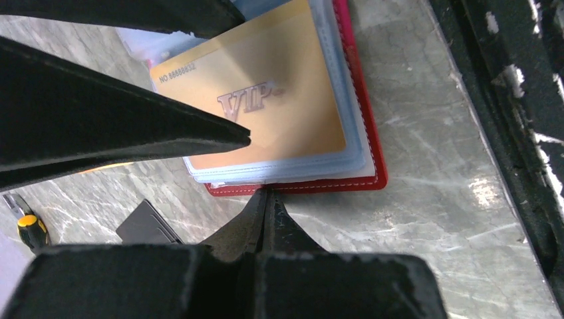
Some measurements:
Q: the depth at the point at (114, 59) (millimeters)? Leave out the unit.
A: 163
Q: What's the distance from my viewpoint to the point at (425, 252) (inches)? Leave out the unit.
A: 4.9
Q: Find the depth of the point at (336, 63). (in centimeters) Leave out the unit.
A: 9.9
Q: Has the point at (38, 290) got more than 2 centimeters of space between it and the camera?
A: Yes.
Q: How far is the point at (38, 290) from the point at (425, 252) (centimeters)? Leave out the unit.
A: 13.3
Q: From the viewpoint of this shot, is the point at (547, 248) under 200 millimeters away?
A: Yes.
